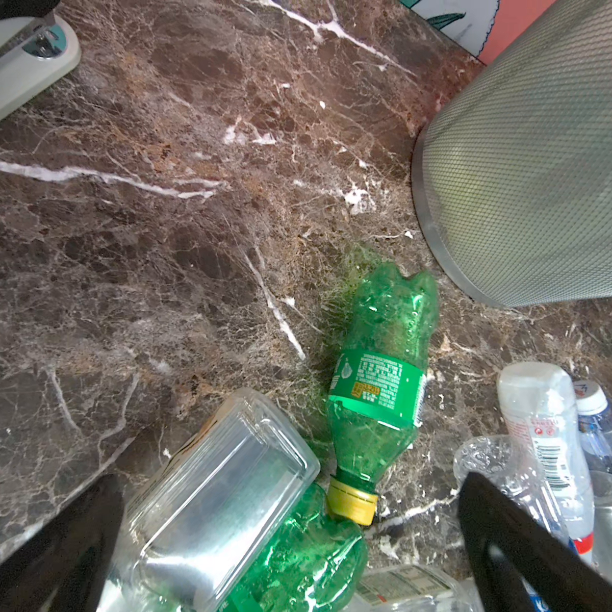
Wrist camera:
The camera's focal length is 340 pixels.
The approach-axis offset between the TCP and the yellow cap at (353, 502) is 7.2 cm.
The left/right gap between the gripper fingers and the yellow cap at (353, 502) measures 4.2 cm right.
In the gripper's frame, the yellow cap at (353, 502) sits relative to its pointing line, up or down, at 11.1 cm down.
